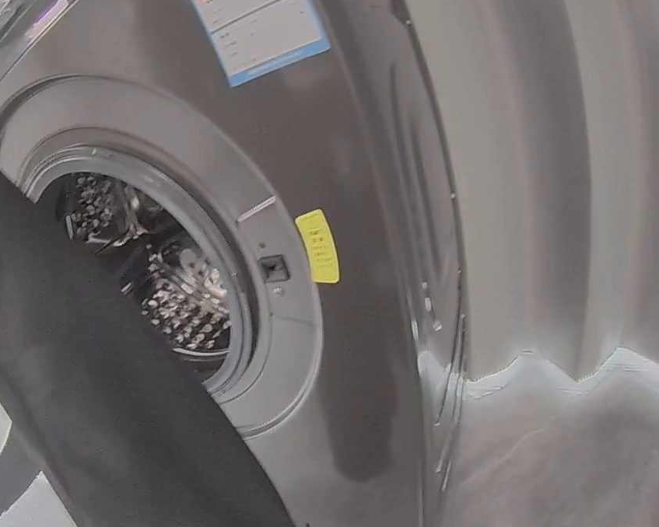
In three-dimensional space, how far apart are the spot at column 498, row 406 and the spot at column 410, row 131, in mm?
576 mm
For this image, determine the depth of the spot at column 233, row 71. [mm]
256 mm
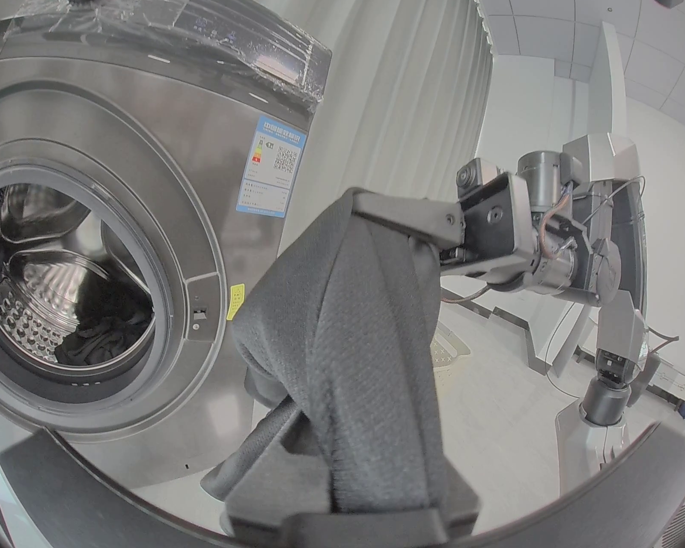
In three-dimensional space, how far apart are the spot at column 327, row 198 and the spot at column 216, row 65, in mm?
726 mm
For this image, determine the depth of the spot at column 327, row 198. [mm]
853 mm
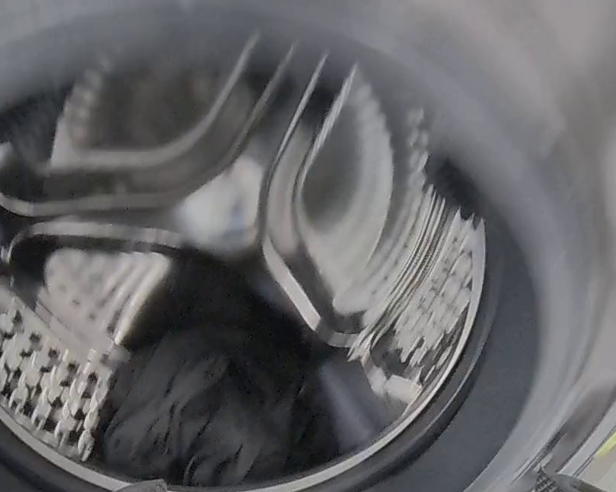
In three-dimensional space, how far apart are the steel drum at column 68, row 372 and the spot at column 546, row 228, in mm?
434 mm
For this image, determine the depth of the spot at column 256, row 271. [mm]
427 mm
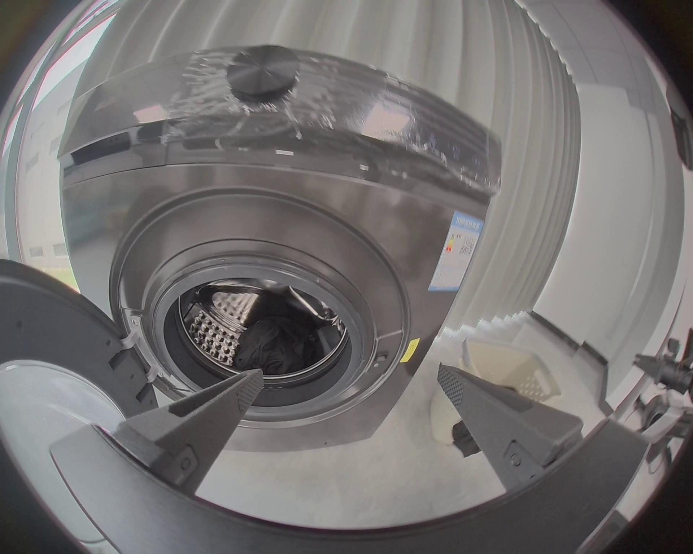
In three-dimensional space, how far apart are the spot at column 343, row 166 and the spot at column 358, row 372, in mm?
305 mm
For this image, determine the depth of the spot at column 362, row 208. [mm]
173 mm
